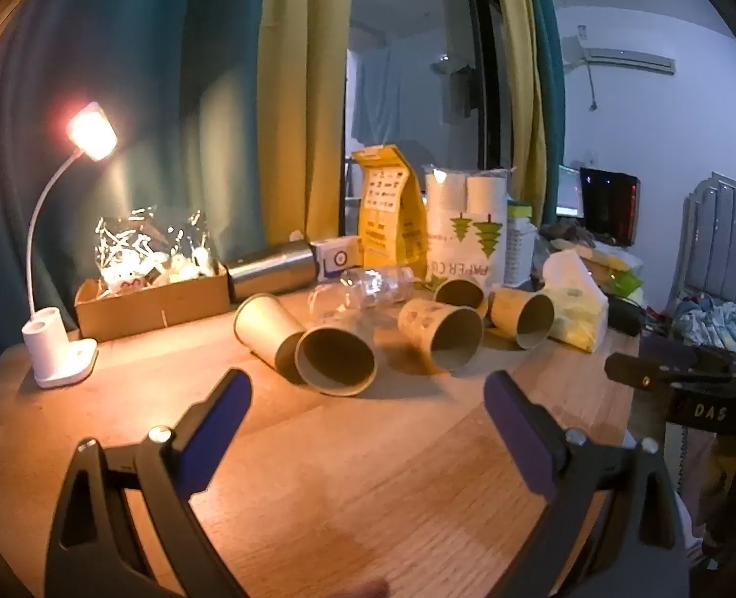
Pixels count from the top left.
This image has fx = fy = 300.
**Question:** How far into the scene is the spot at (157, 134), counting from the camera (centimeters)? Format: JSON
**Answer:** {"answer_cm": 36.3}

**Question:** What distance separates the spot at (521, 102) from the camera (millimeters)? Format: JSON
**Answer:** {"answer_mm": 913}

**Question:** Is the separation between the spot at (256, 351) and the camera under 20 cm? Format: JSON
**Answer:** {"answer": false}

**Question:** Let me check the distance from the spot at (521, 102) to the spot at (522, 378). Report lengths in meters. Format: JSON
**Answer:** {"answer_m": 1.176}

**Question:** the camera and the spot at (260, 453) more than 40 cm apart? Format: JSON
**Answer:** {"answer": false}

